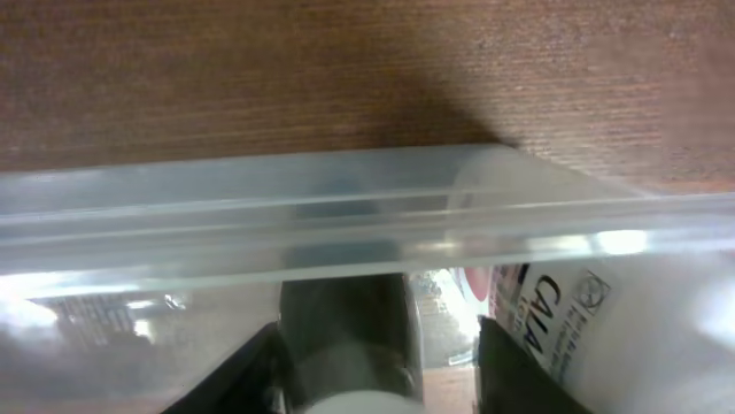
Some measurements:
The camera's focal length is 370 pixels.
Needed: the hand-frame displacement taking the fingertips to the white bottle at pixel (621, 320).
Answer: Should be 4 cm to the right, 3 cm up and 2 cm back.
